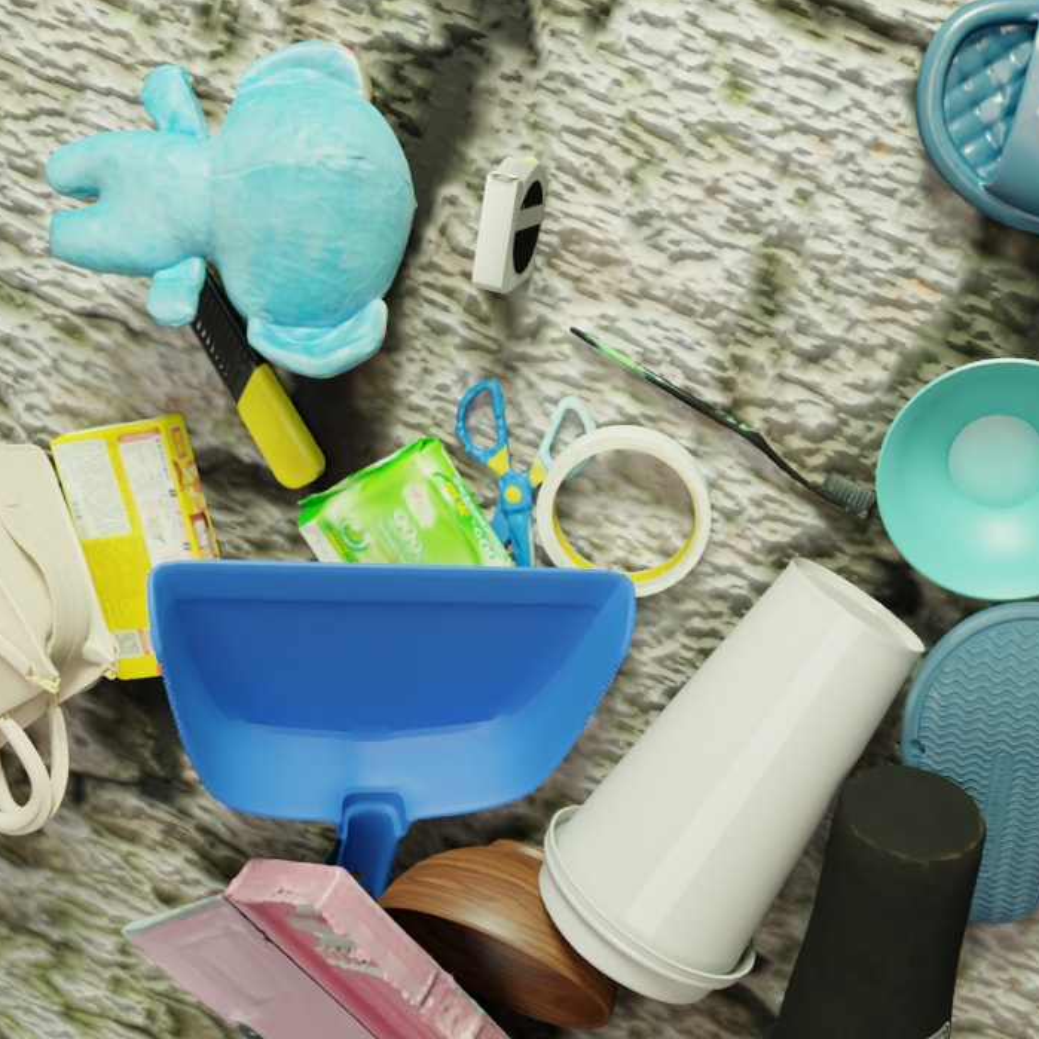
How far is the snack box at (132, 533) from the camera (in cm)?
80.7
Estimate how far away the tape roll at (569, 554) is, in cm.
73.8
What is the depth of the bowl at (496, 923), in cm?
78.8
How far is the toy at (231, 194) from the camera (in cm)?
70.0
